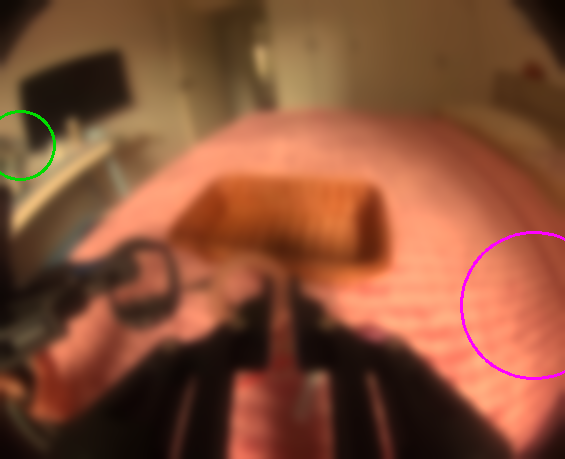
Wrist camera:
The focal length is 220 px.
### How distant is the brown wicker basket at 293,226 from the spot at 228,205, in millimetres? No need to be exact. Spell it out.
One hundred thirty-eight millimetres

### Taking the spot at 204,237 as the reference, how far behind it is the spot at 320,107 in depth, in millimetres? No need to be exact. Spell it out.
One thousand four hundred eighty-three millimetres

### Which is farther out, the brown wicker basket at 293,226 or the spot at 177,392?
The brown wicker basket at 293,226

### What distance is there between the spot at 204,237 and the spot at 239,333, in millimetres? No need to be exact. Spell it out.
Two hundred eighty-six millimetres

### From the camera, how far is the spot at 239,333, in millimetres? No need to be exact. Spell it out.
Seventy-two millimetres

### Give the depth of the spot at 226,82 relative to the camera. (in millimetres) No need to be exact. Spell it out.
Three thousand one hundred seventy-three millimetres

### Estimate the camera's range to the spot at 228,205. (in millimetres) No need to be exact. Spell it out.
Four hundred three millimetres

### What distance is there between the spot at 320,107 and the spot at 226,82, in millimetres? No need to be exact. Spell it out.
Two thousand four hundred twenty-four millimetres

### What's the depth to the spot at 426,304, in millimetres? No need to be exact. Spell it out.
Two hundred eighteen millimetres

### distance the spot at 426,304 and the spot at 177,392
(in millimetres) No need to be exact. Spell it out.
Two hundred seventy-six millimetres

